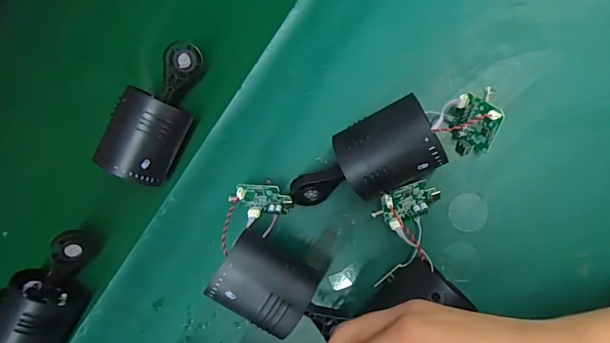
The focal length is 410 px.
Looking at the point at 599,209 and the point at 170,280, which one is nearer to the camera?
the point at 599,209

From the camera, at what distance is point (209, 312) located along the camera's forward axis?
1.134 feet

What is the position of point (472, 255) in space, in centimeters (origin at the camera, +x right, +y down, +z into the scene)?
(12.8, 6.4, 30.3)

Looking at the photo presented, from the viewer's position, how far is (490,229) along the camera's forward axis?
0.30m

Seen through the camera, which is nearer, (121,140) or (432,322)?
(432,322)

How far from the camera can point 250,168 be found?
341mm

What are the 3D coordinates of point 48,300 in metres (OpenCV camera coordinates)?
(-0.208, 0.106, 0.351)

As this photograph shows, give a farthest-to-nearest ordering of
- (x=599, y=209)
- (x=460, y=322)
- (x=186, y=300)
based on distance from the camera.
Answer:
(x=186, y=300)
(x=599, y=209)
(x=460, y=322)

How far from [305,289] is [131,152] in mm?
167

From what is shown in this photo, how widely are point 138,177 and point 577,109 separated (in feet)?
1.11

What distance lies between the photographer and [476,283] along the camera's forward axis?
30.0 cm

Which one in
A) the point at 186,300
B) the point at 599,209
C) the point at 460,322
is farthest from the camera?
the point at 186,300

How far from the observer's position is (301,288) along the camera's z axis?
0.28m

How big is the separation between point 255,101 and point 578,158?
0.26 metres

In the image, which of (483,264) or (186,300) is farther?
(186,300)

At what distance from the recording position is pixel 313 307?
0.30 meters

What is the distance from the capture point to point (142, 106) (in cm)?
32.0

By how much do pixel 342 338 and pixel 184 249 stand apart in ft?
0.56

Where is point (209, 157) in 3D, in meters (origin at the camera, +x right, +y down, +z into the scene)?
(-0.079, -0.012, 0.351)

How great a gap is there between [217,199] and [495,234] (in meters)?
0.23

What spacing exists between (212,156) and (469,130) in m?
0.21

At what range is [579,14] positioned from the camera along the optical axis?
0.969 ft

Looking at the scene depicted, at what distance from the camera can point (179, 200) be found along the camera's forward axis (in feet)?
1.16
